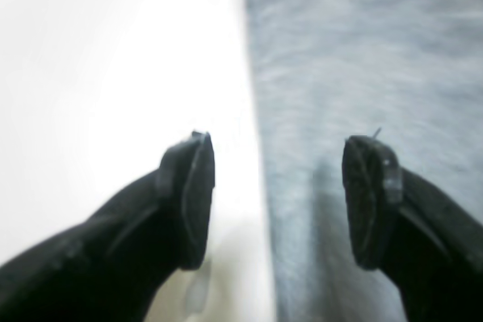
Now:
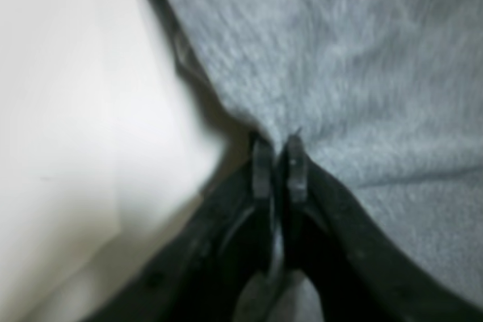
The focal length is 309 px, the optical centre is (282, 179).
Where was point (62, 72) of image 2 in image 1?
[174, 123]
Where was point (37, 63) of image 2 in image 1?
[158, 119]
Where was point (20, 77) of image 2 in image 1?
[148, 130]
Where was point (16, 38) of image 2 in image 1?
[145, 103]
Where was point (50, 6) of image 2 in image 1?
[165, 78]
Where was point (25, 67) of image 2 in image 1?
[151, 122]
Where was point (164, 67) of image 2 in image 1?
[243, 109]
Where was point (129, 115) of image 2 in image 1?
[220, 149]
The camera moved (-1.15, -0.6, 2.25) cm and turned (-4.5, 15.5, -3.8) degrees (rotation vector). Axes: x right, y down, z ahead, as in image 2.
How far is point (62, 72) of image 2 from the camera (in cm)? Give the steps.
In image 1: (174, 123)
Lens distortion: small
With the camera's turn undone = (174, 123) rotated by (4.5, -15.5, 3.8) degrees = (70, 76)
Parallax in x = 70 - 62 = 8 px, too small to triangulate
Depth by eye ≈ 12.2 cm
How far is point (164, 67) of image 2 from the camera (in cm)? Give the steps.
In image 1: (243, 109)
Lens distortion: small
With the camera's turn undone = (243, 109) rotated by (4.5, -15.5, 3.8) degrees = (157, 71)
Parallax in x = 157 - 164 = -7 px, too small to triangulate
Depth by eye ≈ 13.7 cm
